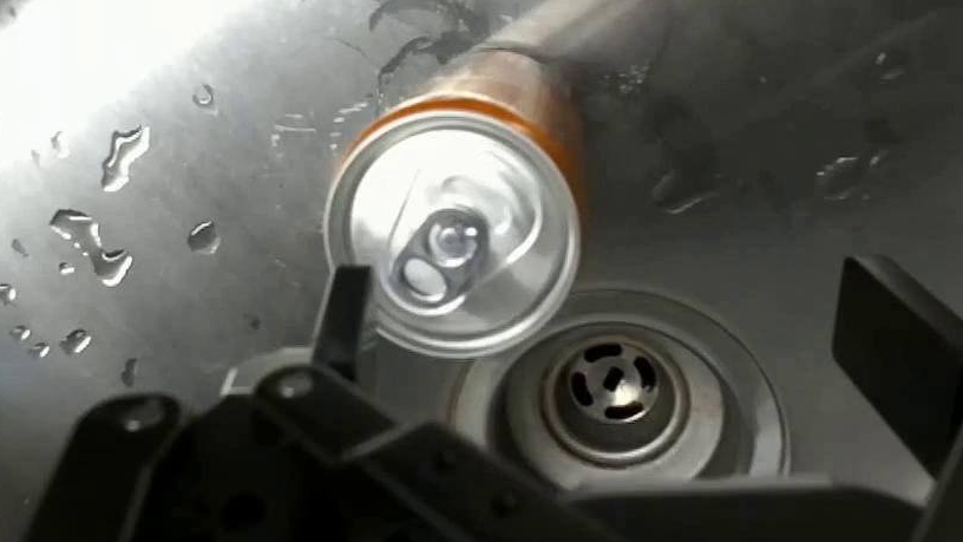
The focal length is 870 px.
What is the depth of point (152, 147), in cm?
29.7
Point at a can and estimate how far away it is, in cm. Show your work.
Location: (454, 198)
Edge pixels: (327, 204), (578, 204)
Size in the image = 578 − 327 = 251 px
Physical size ≈ 5.3 cm
Distance = focal length × physical size ÷ size in the image = 870 × 5.3 ÷ 251 = 18.4 cm
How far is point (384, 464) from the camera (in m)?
0.093
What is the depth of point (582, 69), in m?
0.268
